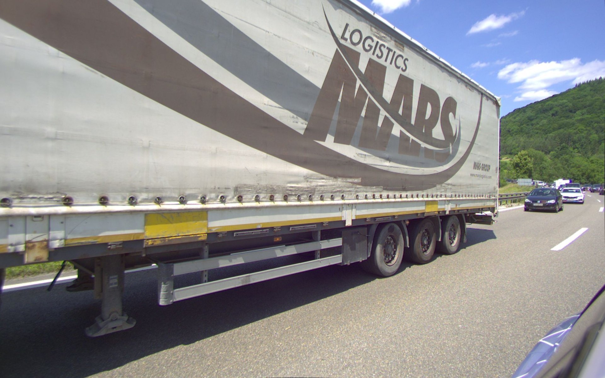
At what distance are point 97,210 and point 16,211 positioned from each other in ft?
1.46

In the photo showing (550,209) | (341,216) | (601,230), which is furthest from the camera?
(550,209)

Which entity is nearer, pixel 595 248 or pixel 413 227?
pixel 413 227

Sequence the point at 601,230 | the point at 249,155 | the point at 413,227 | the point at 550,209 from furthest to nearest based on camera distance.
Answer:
the point at 550,209, the point at 601,230, the point at 413,227, the point at 249,155

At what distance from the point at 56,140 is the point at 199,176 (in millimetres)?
1080

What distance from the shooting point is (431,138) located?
5976 millimetres

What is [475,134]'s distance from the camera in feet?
24.5

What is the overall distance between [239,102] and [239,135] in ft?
1.05

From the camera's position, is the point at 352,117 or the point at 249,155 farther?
the point at 352,117

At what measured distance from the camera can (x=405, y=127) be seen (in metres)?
5.38

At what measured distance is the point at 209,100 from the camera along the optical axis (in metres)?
2.91

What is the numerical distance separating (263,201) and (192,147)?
0.91m

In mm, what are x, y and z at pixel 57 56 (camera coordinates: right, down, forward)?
(-1663, -856, 2157)

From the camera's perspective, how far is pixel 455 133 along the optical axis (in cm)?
672

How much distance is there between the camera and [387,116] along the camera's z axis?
500 centimetres

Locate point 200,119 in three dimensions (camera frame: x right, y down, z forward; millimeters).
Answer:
(-910, -584, 2898)

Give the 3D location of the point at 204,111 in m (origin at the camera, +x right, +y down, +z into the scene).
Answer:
(-0.87, -0.65, 2.87)

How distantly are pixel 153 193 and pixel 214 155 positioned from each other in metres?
0.65

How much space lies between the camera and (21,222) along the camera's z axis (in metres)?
2.05

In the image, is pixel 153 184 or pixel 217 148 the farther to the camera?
pixel 217 148

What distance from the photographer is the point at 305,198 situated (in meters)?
3.76

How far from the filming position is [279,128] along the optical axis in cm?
347

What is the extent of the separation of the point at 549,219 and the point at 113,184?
17.2 metres
